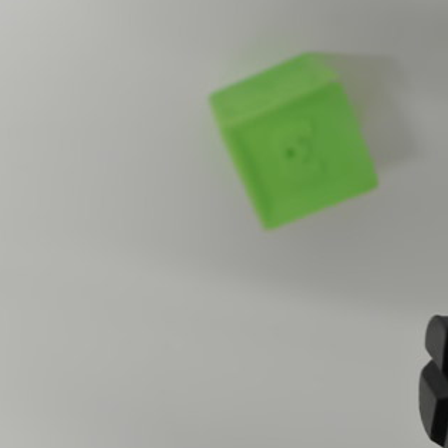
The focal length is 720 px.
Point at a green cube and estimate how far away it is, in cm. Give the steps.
Location: (286, 118)
Endpoints: (266, 72), (323, 206)
Apparent span = sqrt((323 - 266)^2 + (206 - 72)^2) = 146 px
True span ≈ 6.7 cm
Depth = focal length * true span / apparent span = 720 * 6.7 / 146 = 33.0 cm
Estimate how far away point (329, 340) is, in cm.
39.3
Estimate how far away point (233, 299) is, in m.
0.384
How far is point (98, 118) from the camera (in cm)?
35.3
